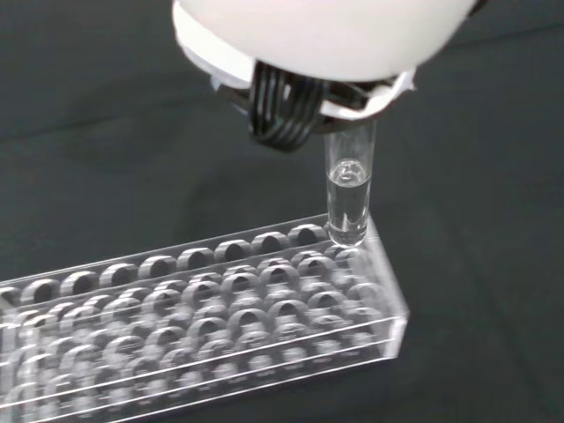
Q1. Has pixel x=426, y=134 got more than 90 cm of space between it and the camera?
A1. no

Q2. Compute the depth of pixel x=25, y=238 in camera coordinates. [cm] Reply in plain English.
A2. It's roughly 43.9 cm from the lens.

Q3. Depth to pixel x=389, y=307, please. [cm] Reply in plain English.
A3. Pixel x=389, y=307 sits about 37.1 cm away.

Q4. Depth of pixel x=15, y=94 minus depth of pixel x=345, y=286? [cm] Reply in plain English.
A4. I'd say 13.8 cm.

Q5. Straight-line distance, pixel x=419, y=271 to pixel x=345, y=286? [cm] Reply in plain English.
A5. 5.9 cm

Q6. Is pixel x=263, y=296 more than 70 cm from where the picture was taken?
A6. no

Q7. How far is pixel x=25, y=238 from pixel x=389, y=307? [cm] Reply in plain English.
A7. It's about 29.3 cm.

